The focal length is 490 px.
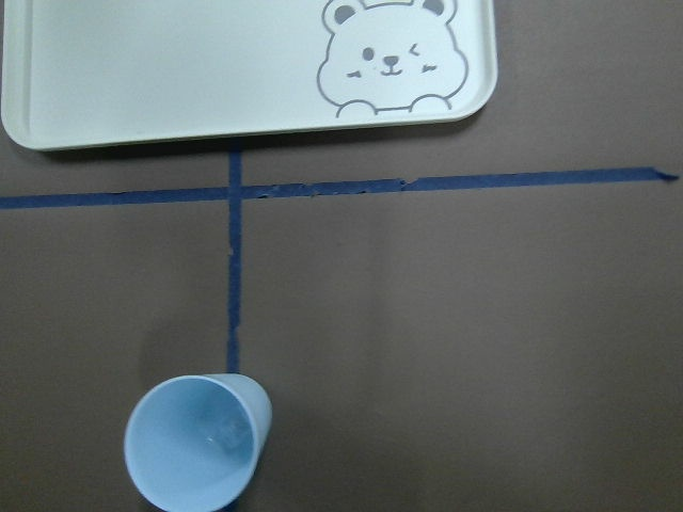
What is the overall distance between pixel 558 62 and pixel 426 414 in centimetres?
27.5

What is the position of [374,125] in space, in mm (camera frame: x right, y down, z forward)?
(23, -96, 365)

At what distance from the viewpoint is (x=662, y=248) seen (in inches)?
13.64

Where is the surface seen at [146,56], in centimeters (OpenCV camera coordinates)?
(-15.6, -15.8, 39.1)

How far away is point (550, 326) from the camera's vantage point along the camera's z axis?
1.141 ft

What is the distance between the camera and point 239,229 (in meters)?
0.372

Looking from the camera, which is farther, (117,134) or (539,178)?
(117,134)

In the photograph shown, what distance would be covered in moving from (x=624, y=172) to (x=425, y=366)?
0.655 feet

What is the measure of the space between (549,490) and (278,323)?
22.1 centimetres

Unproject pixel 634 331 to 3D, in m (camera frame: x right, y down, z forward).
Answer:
(0.203, 0.054, 0.343)

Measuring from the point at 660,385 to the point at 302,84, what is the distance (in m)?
0.335

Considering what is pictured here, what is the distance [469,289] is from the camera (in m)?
0.355

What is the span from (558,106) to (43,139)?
397mm

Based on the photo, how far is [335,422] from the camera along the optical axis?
0.353 m

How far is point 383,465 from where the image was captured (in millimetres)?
348

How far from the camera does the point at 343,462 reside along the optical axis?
1.148 feet

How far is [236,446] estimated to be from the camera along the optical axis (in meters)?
0.348

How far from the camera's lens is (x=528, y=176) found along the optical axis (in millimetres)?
359

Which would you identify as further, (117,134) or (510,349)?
(117,134)

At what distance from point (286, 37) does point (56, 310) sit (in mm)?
276

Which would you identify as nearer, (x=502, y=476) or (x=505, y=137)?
(x=502, y=476)
